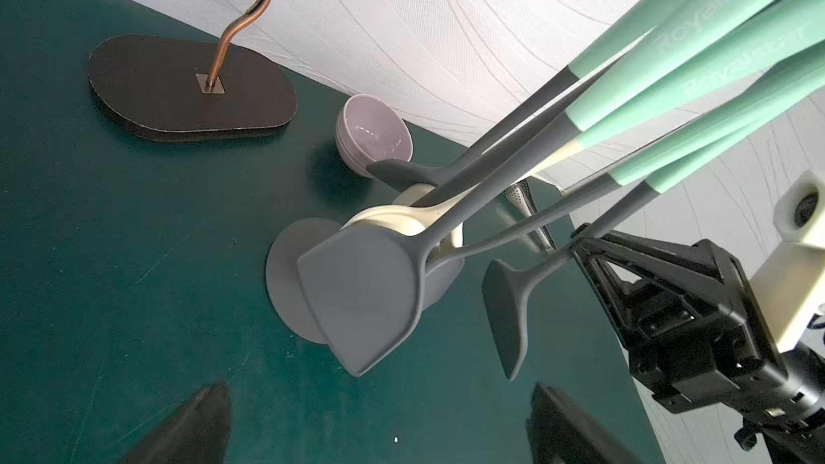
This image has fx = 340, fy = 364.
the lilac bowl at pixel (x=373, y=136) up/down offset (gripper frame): Down 4.0 cm.
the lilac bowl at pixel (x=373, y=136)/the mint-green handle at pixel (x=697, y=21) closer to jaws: The mint-green handle.
